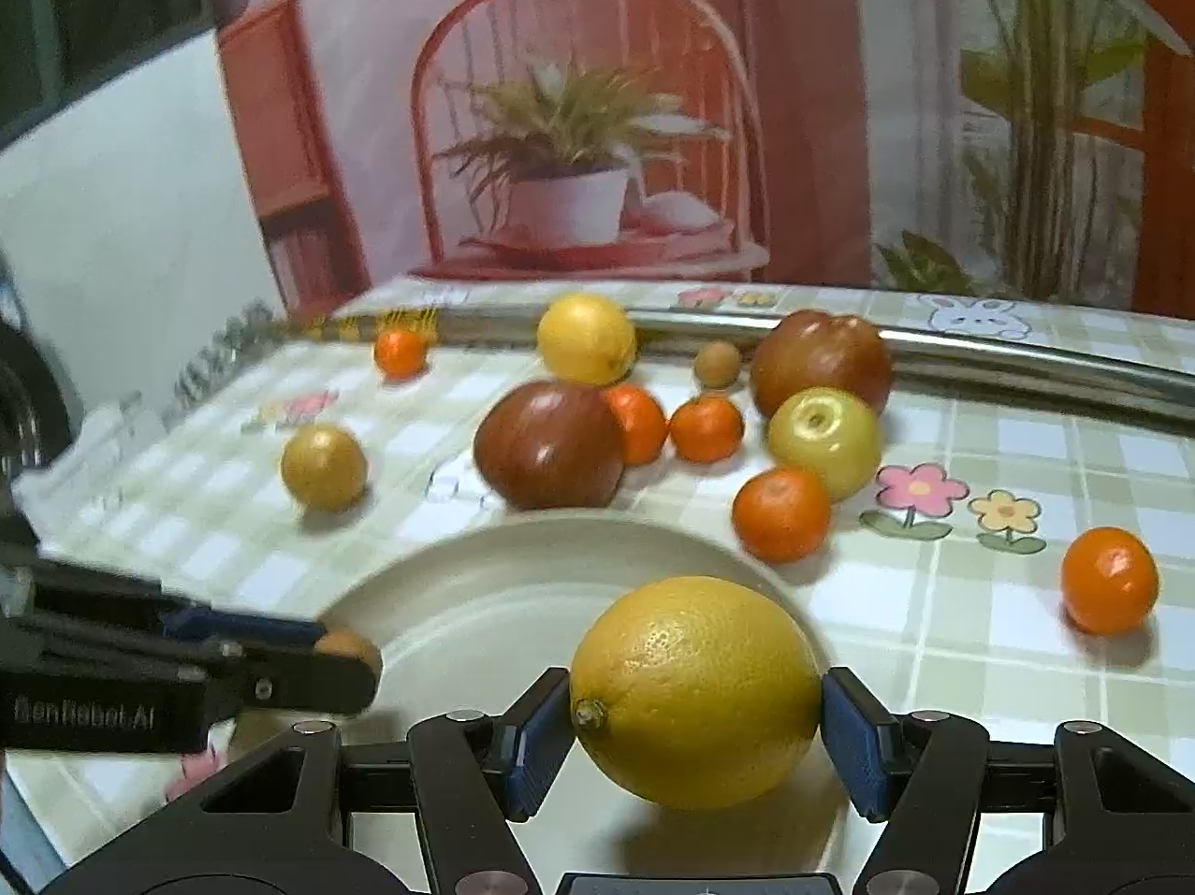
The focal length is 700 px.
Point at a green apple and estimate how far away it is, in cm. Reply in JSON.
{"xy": [822, 429], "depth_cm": 27.4}
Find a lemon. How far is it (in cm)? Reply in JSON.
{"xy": [692, 683], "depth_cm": 12.4}
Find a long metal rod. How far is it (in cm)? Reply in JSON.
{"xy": [1029, 374], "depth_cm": 33.2}
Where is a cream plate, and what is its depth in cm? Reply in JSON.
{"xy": [473, 615], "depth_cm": 25.4}
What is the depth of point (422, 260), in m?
0.807
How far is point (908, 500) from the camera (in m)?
0.292
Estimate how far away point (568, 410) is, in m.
0.273
